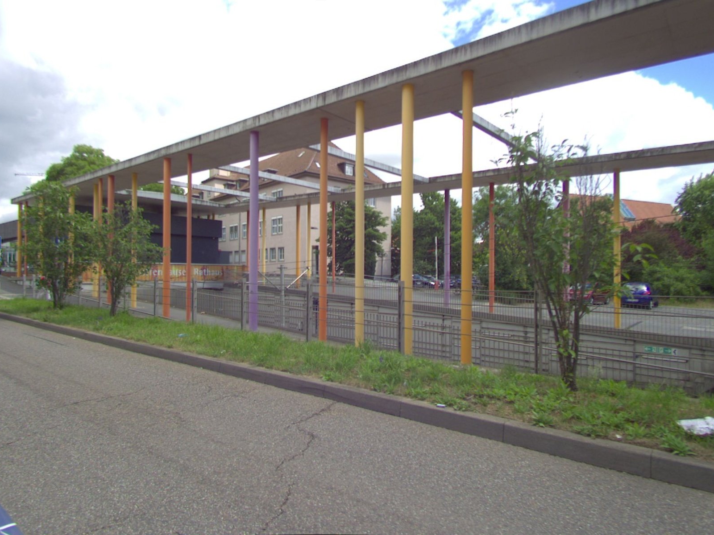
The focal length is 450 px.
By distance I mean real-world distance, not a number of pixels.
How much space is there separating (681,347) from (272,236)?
4426cm

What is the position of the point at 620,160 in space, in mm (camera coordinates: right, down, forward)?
(9828, -3892, 17469)

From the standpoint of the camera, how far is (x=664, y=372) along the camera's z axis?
16601 millimetres

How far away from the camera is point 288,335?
1583 cm

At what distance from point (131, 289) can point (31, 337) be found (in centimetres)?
254

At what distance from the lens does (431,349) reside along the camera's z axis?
73.5ft

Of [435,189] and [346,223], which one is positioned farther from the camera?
[346,223]

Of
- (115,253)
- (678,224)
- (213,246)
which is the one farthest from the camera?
(678,224)

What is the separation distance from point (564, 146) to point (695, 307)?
30.7 m

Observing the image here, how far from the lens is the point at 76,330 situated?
9.92 metres

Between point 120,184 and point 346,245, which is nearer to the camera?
point 120,184

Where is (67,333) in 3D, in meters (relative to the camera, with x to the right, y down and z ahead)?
(-6.71, 1.49, 9.85)

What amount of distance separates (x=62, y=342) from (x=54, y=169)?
200ft

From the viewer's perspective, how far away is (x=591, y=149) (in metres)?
4.30

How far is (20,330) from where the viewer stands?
1156 centimetres

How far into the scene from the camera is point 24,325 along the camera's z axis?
11.7 m

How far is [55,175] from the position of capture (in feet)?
188

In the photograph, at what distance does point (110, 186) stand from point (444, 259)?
137 ft

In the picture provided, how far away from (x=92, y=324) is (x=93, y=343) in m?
2.20

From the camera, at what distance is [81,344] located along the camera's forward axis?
902cm

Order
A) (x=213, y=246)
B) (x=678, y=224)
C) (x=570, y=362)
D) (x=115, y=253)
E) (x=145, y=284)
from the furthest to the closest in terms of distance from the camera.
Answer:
(x=678, y=224) → (x=213, y=246) → (x=570, y=362) → (x=145, y=284) → (x=115, y=253)

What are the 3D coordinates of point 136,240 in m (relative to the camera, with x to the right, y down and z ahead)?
(-5.79, -0.68, 11.31)

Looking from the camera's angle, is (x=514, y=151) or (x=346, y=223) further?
(x=346, y=223)
